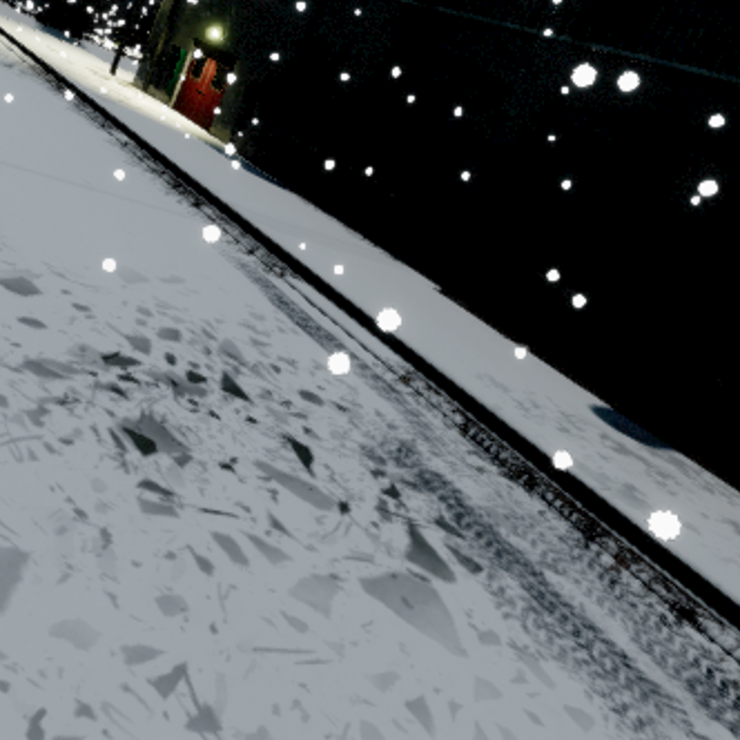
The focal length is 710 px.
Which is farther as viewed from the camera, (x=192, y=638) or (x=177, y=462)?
(x=177, y=462)

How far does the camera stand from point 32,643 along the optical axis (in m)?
2.76

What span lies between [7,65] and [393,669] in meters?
18.7

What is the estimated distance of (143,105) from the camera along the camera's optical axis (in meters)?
20.0

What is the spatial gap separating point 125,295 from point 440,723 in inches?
185

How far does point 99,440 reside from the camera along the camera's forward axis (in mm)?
4251

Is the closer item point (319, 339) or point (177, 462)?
point (177, 462)

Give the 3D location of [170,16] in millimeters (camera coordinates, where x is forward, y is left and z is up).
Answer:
(23300, 6946, 12238)

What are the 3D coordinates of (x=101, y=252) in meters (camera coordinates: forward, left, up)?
(7.41, 2.97, 1.29)

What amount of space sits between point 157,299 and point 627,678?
16.5 ft

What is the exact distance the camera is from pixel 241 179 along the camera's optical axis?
15.5 m

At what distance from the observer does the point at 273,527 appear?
14.5 ft

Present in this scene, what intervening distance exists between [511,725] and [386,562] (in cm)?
116

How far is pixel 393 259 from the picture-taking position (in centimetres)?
1488

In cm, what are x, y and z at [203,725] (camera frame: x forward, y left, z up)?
(290, 69, -144)

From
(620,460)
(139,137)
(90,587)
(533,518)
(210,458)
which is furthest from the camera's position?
(139,137)

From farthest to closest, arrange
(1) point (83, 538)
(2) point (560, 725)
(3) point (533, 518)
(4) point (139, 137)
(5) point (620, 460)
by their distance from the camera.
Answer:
(4) point (139, 137)
(5) point (620, 460)
(3) point (533, 518)
(2) point (560, 725)
(1) point (83, 538)

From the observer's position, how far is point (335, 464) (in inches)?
222

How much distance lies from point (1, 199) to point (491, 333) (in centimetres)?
802

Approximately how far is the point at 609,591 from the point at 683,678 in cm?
82

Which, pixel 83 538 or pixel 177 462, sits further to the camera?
pixel 177 462

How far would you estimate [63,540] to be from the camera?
3359 mm

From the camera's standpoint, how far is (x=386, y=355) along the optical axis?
8.87 metres
